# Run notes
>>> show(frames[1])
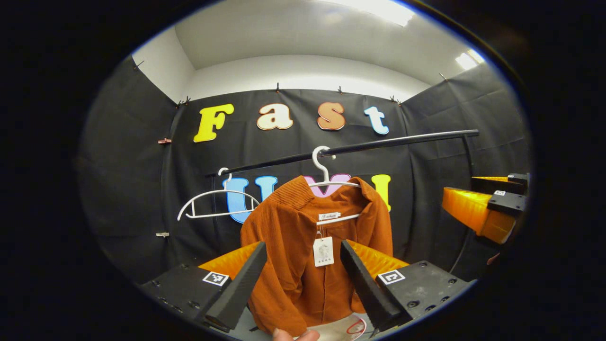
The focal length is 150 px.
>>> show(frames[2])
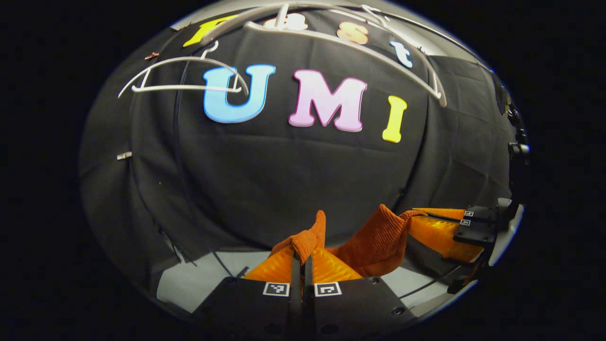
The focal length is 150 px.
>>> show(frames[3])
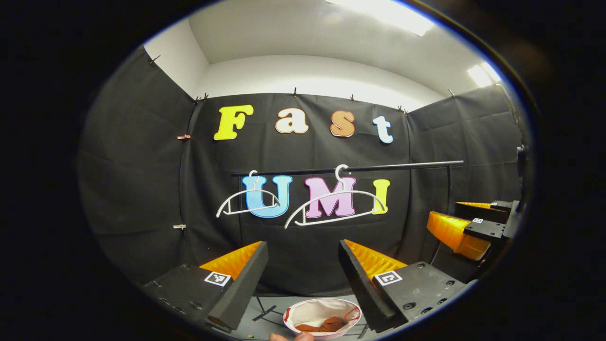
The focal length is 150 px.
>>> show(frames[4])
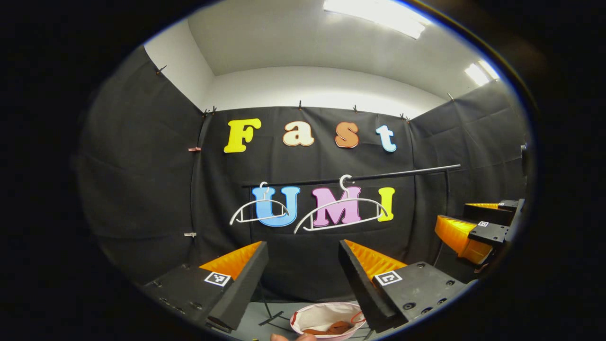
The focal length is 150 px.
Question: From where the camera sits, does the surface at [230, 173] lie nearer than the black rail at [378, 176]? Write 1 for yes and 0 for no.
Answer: 0

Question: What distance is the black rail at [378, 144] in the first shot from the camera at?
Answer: Maybe 0.292 m.

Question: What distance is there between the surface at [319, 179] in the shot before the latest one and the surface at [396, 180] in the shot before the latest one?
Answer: Looks like 0.676 m.

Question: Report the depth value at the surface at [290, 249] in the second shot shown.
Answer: That's 0.120 m.

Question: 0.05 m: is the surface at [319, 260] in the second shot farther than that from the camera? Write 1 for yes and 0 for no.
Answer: 1

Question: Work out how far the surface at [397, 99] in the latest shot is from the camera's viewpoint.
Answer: It's 1.552 m away.

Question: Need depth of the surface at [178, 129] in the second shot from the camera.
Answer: That's 0.498 m.

